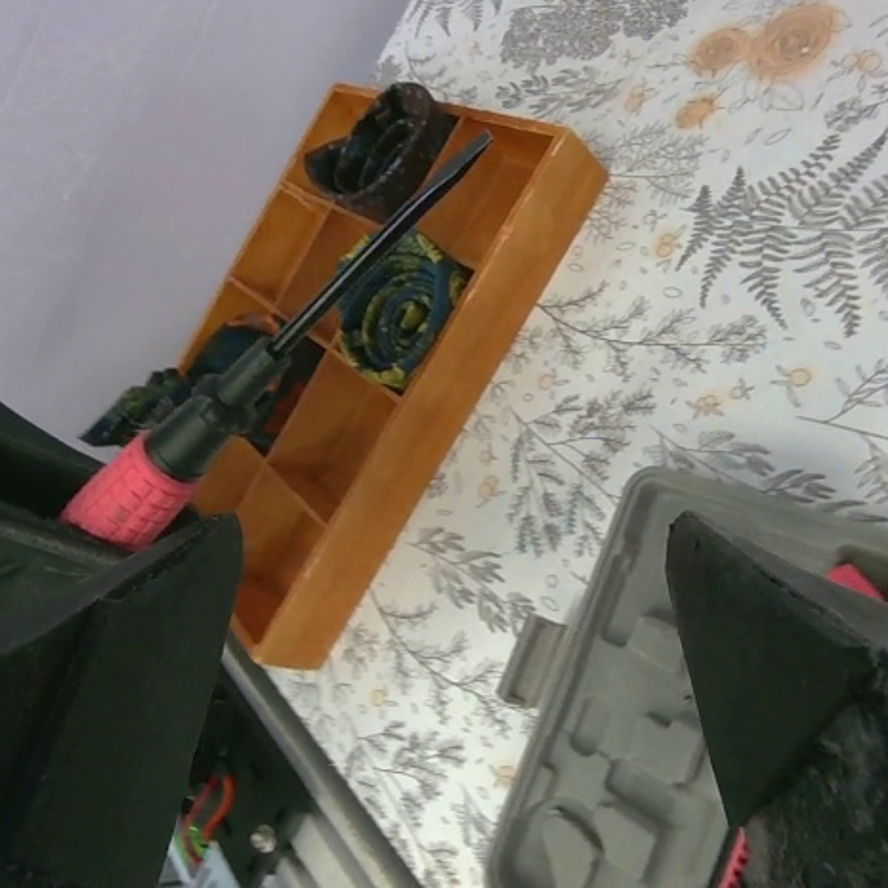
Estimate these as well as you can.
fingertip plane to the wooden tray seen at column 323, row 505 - 7.2 inches
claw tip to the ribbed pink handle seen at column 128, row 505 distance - 3.3 inches
